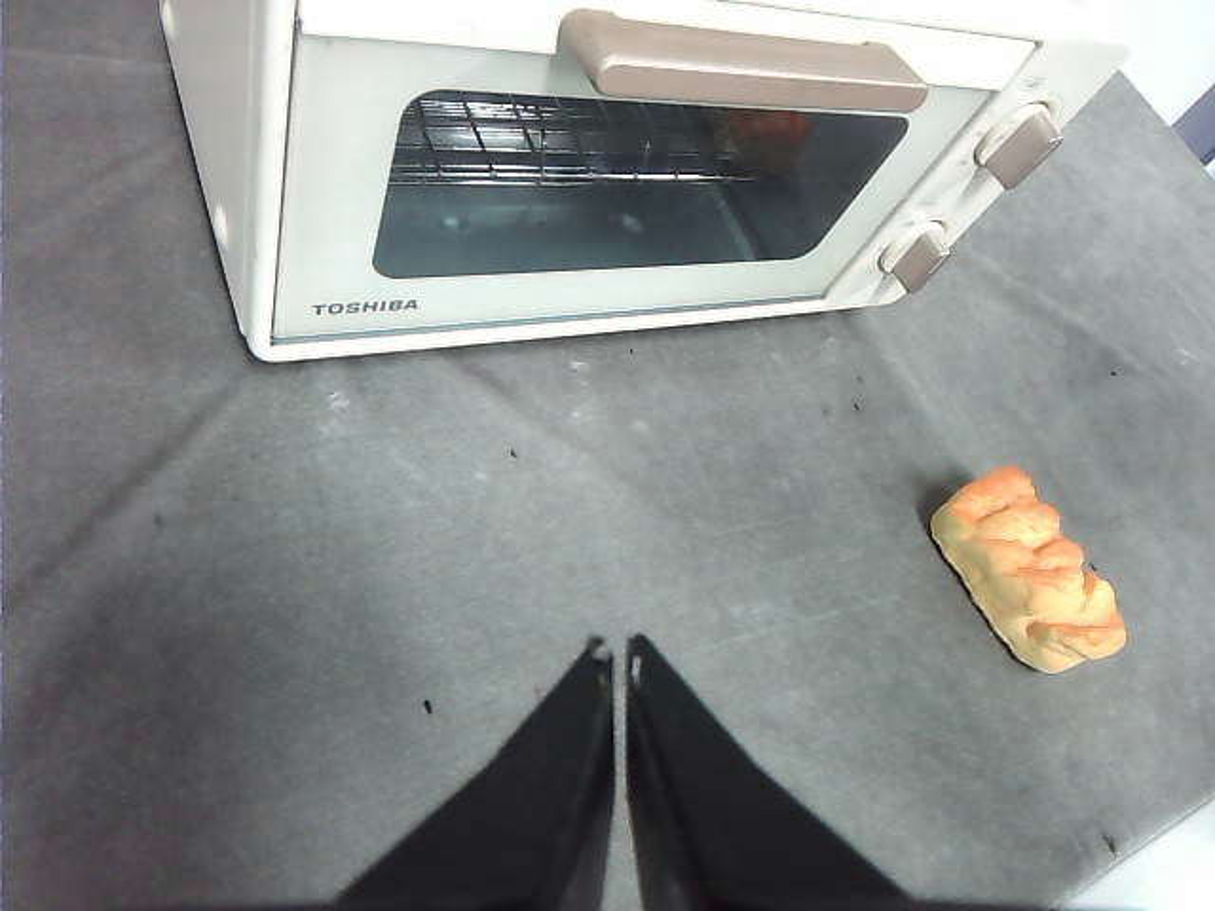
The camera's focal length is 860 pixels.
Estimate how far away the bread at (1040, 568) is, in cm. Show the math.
Real size ~ 5.6 cm
Edges: (982, 610), (1074, 544)
Apparent size = sqrt((1074 - 982)**2 + (610 - 544)**2) = 113 px
Depth = focal length * real size / apparent size = 860 * 5.6 / 113 = 42.6 cm
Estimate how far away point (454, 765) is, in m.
0.314
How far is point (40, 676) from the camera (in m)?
0.280
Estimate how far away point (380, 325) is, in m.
0.343
